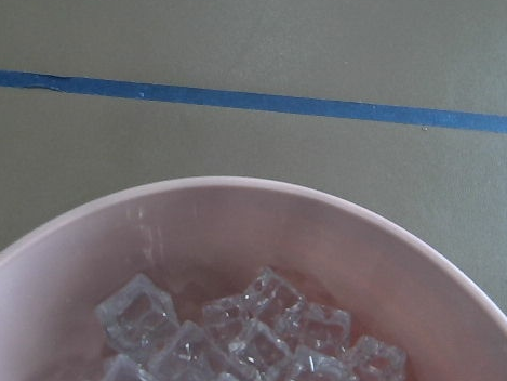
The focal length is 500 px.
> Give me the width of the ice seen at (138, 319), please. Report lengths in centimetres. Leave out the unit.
2.9
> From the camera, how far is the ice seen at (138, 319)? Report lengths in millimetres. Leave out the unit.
197
